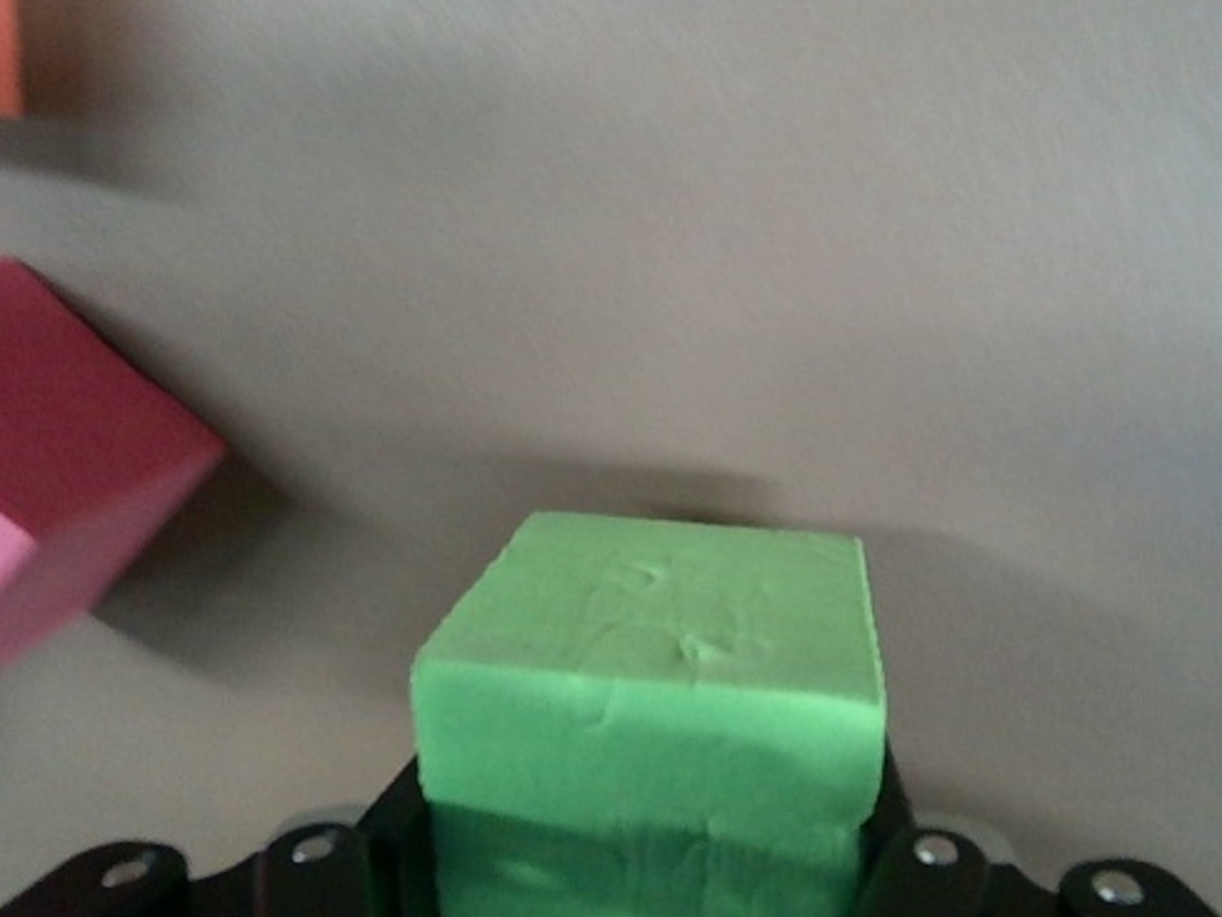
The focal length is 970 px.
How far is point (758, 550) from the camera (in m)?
0.164
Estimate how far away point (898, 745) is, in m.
0.223
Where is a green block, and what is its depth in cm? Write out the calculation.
Pixel: (650, 705)
Opposite edges: (421, 763), (880, 763)
Span in the image = 880 - 421 = 459 px
Actual span ~ 5.8 cm
Distance = focal length * actual span / span in the image = 970 * 5.8 / 459 = 12.3 cm
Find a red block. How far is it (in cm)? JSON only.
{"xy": [56, 460], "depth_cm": 17.3}
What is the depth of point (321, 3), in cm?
18.8
